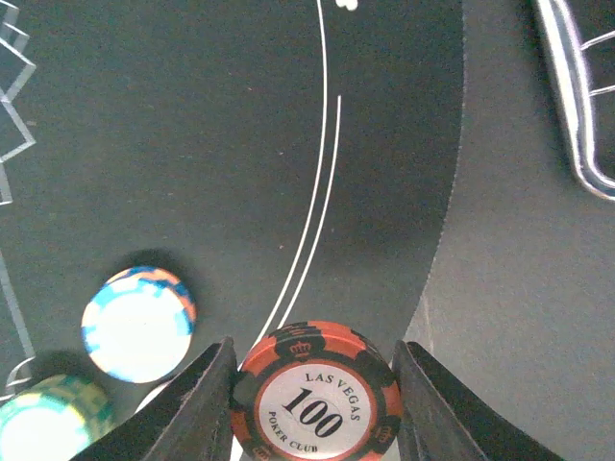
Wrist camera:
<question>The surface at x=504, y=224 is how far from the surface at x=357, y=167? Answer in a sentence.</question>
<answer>They're about 0.06 metres apart.</answer>
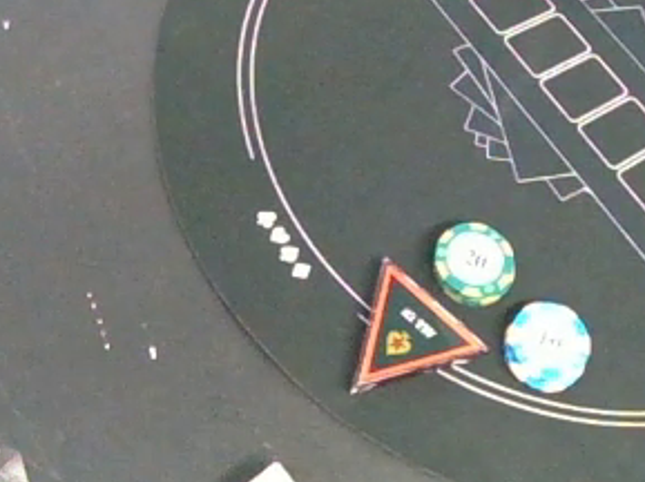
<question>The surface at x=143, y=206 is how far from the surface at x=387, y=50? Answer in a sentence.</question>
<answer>They're about 0.16 metres apart.</answer>
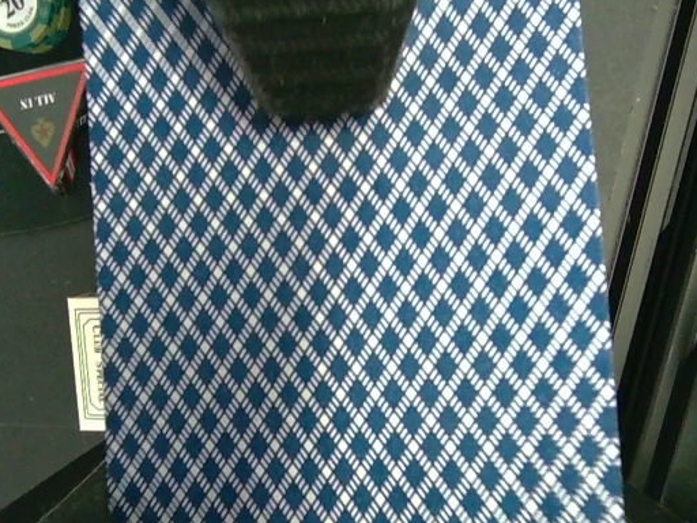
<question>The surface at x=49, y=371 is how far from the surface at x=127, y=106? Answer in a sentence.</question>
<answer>They're about 0.25 metres apart.</answer>
